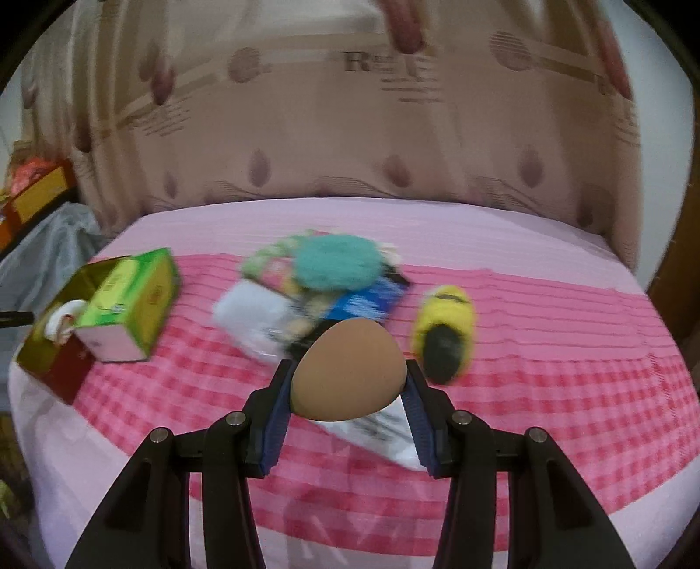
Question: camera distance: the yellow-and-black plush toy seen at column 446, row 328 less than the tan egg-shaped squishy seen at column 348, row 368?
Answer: no

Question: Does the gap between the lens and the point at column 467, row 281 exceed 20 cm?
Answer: yes

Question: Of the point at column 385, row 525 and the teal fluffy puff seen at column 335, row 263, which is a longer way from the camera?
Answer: the teal fluffy puff seen at column 335, row 263

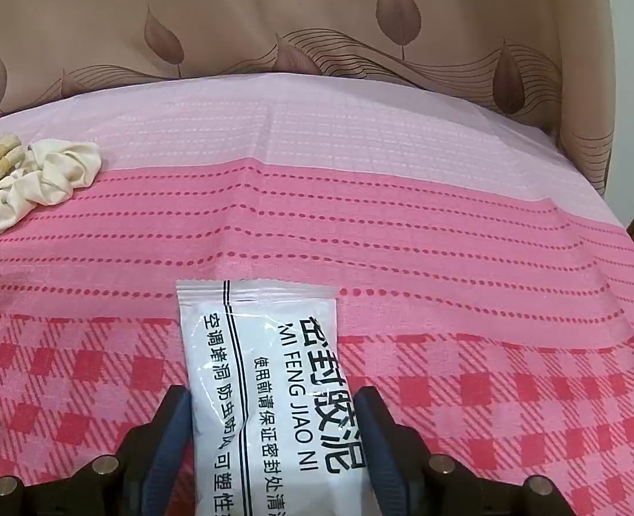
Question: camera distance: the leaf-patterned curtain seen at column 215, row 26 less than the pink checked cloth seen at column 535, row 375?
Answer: no

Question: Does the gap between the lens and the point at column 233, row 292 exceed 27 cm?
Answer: no

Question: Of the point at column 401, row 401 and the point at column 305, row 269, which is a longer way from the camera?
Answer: the point at column 305, row 269

